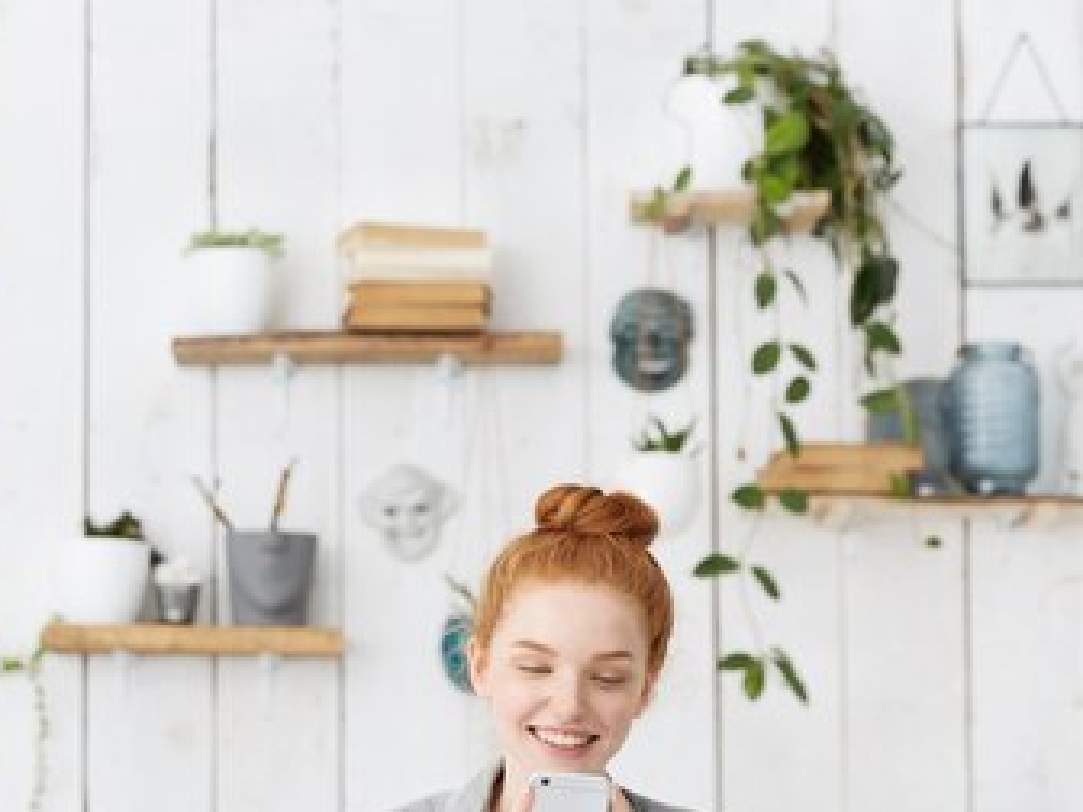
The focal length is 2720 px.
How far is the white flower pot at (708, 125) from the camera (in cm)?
399.8
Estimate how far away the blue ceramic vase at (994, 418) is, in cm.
403.1
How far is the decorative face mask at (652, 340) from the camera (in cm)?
407.8
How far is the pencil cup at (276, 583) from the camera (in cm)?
394.3
